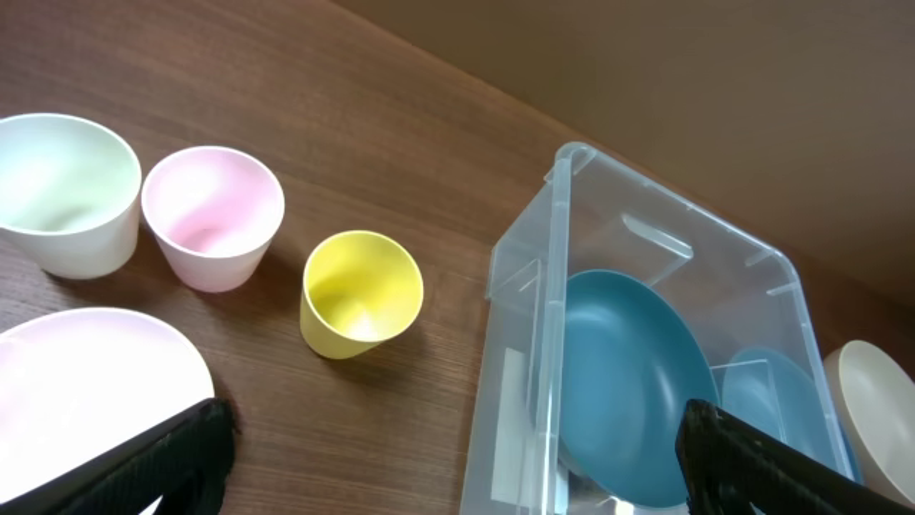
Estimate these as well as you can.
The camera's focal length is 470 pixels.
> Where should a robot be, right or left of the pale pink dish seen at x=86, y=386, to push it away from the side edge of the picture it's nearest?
Left
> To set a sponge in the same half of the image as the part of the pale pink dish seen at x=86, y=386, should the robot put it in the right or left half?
Left
